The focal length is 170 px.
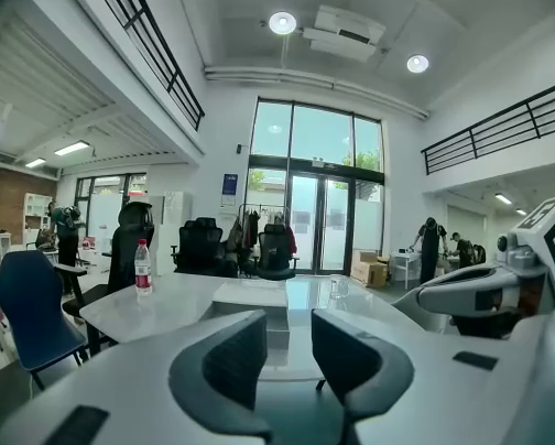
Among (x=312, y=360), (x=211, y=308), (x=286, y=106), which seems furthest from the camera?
(x=286, y=106)

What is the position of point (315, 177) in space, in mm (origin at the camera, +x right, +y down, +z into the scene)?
(889, -1067, 3811)

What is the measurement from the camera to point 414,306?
61.4 cm

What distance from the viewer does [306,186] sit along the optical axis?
3.798 meters

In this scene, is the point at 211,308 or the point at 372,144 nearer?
the point at 211,308

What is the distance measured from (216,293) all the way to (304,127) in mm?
4309

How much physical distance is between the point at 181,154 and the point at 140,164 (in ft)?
4.943

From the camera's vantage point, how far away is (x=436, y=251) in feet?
6.593

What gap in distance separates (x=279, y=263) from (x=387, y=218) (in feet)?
9.913

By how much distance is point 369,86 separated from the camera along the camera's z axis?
323.2cm

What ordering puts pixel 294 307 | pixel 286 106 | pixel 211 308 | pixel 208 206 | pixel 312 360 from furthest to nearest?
1. pixel 286 106
2. pixel 208 206
3. pixel 294 307
4. pixel 211 308
5. pixel 312 360

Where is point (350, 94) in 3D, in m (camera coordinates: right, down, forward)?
(1.834, -3.381, 3.499)

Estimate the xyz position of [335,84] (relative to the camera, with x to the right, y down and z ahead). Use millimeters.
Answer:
(1349, -3431, 3294)

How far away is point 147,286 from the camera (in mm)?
549

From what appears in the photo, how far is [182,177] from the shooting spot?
3.353 m

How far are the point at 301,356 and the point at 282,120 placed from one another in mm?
4523

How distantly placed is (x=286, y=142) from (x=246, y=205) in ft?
5.918

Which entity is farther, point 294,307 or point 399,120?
point 399,120

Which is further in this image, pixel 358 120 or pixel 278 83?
pixel 358 120

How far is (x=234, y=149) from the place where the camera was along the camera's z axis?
3482 millimetres

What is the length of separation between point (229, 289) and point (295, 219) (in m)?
3.234

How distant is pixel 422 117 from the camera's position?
3.430m

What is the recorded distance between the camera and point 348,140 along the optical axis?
12.657 ft
